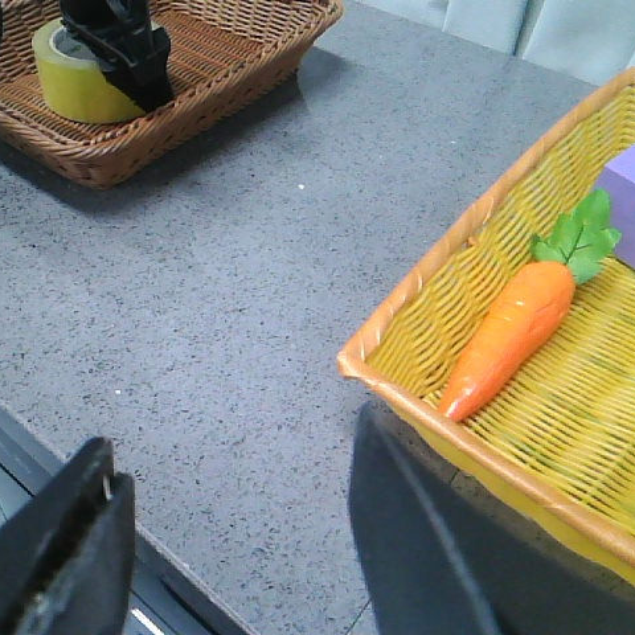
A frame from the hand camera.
What is the separation between the fingertips and the purple box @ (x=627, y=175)?
1. 0.728 metres
2. 0.417 metres
3. 1.273 metres
2

Forward distance along the approach axis, fingertips to the toy carrot?
1. 0.262 metres
2. 0.171 metres
1

Guess how far the yellow basket @ (x=560, y=446) is from the lens.
1. 0.169 metres
2. 0.361 metres
2

Should the TCP slide left or right to align with the yellow basket @ (x=560, y=446)?
1. left
2. right
2

What side-to-side motion aligns the claw with the toy carrot?
1. 0.173 metres right
2. 0.173 metres left
1

